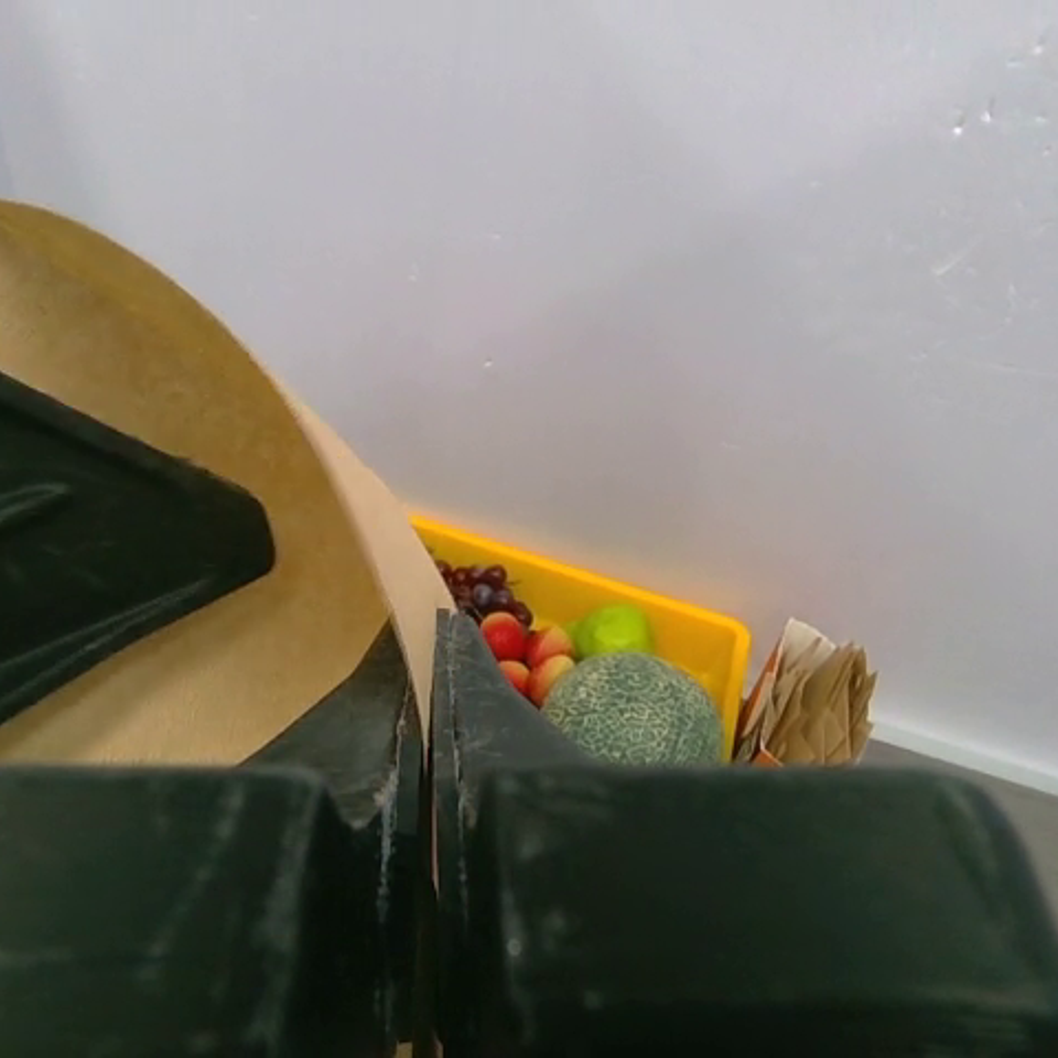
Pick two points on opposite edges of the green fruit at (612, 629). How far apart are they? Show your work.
Real size ~ 6.3 cm
Edge pixels: (575, 633), (650, 626)
Apparent size = sqrt((650 - 575)**2 + (633 - 626)**2) = 75 px
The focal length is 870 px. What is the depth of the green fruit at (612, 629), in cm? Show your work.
Distance from the camera = focal length * real size / apparent size = 870 * 6.3 / 75 = 73.1 cm
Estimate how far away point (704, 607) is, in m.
0.748
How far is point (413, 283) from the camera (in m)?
0.665
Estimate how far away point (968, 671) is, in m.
0.697
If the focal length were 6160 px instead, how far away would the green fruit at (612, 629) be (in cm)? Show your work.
Distance from the camera = focal length * real size / apparent size = 6160 * 6.3 / 75 = 517.4 cm
